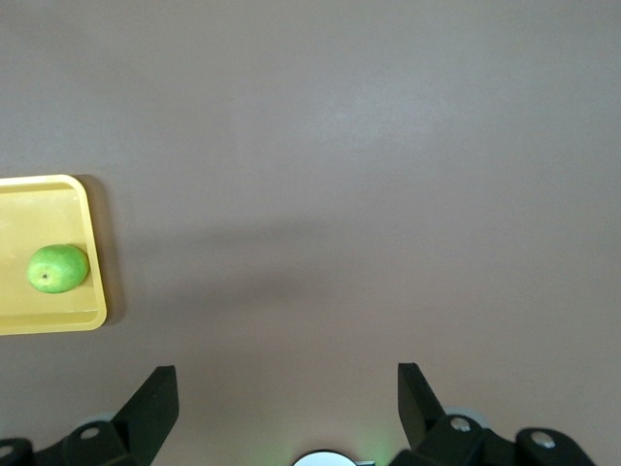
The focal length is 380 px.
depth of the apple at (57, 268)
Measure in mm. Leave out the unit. 573
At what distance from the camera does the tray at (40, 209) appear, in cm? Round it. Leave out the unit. 62
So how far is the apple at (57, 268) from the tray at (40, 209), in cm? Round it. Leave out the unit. 12
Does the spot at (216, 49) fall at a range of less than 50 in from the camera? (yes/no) yes
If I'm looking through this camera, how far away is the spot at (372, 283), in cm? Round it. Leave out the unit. 64
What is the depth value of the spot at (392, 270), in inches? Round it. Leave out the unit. 25
